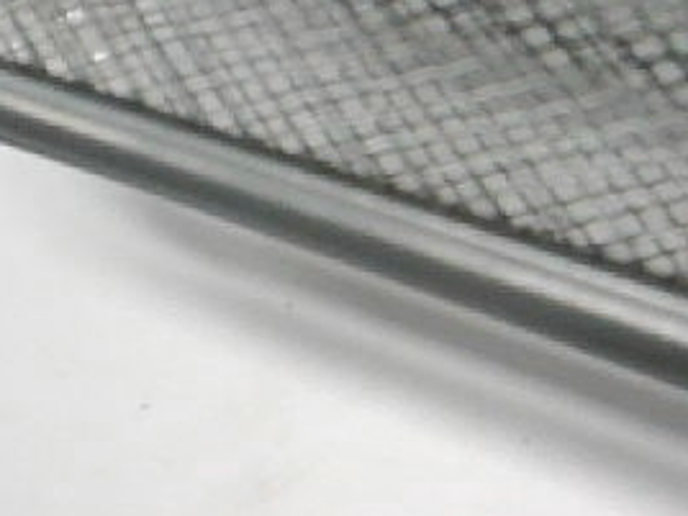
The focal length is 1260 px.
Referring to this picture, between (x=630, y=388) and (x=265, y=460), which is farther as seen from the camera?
(x=265, y=460)

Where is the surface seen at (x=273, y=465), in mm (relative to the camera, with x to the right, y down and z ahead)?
(-12, 35, 212)

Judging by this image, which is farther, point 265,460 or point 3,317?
point 3,317

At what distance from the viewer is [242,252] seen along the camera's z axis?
226 millimetres

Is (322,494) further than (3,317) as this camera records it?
No

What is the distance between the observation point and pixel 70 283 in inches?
9.41

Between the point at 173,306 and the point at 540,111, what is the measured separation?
0.074 m

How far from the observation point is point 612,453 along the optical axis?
190mm

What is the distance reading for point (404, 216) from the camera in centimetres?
17.0

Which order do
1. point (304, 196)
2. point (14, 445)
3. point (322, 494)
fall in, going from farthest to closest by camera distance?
1. point (14, 445)
2. point (322, 494)
3. point (304, 196)

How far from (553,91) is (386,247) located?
5.6 cm

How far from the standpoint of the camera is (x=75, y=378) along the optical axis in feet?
0.762

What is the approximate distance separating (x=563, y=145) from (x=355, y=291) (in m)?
0.043

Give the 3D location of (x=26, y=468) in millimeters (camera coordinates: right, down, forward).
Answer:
(-57, 38, 231)

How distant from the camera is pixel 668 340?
0.150 metres

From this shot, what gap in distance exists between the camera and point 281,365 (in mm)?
216

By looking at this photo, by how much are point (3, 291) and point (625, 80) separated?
0.122 m

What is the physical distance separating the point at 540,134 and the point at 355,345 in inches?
1.83

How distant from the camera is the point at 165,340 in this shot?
227 mm

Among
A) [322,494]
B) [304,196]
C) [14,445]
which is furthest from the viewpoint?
[14,445]

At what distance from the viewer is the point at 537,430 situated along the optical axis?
196mm

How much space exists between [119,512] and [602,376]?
8.7 centimetres

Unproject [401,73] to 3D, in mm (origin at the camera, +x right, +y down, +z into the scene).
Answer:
(10, -32, 224)
